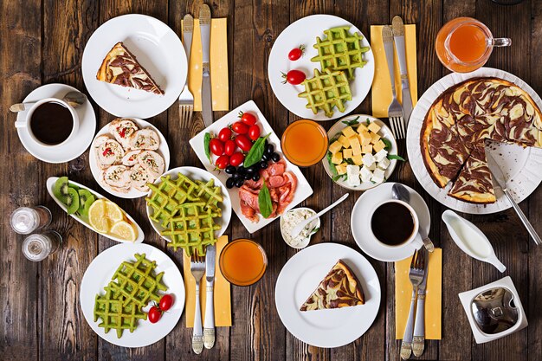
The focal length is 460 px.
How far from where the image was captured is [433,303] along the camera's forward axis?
2275mm

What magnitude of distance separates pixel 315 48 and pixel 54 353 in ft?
6.64

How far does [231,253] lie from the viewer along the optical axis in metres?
2.15

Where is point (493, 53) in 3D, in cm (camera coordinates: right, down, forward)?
(110, -63, 229)

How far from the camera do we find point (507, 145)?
2.25m

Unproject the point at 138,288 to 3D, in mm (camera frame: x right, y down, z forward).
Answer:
(-645, 525, 2252)

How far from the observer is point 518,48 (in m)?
2.30

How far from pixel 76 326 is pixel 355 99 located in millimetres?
1807

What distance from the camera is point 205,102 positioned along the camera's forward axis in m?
2.29

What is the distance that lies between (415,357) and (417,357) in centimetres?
1

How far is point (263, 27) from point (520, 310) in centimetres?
182

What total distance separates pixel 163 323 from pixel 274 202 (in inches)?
32.2

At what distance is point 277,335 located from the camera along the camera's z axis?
91.4 inches

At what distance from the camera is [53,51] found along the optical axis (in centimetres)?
238

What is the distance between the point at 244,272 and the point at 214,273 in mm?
206

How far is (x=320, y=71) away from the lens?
89.7 inches

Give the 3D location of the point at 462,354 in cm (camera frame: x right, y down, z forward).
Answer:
(95, 86, 230)

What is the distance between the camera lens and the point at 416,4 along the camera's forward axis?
7.57 feet
